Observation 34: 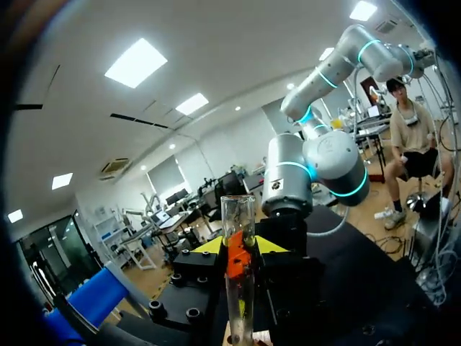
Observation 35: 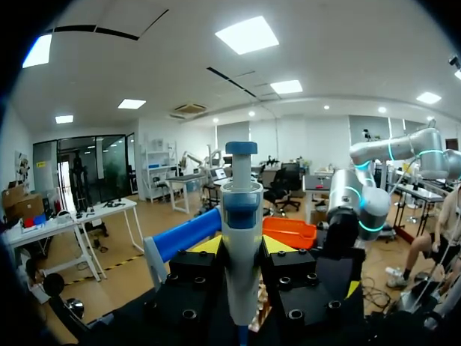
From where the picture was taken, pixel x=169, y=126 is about 5.06 m away.
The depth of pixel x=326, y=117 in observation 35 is 4.37 m.
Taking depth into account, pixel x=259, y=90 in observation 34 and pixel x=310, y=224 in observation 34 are 3.82 m apart.
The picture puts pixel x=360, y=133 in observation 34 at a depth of 1.68 m.
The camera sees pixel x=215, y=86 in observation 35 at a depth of 2.90 m.
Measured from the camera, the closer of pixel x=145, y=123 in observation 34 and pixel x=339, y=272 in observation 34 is pixel x=339, y=272 in observation 34.
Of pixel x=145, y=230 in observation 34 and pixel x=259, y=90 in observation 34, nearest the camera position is pixel x=145, y=230 in observation 34.
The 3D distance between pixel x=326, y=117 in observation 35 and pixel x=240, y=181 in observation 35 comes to 5.64 m.
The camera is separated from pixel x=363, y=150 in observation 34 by 2.90 m.
